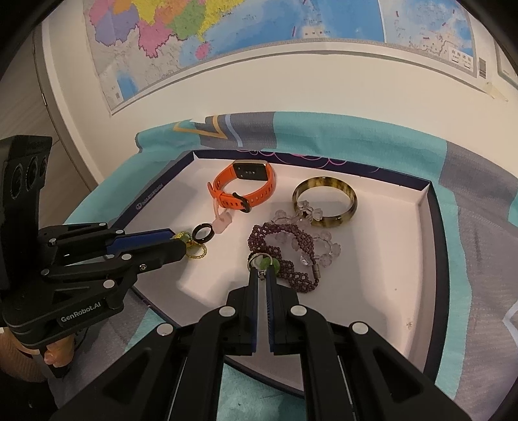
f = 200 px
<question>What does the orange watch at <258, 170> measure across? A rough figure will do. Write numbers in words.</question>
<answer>Seven centimetres.</answer>
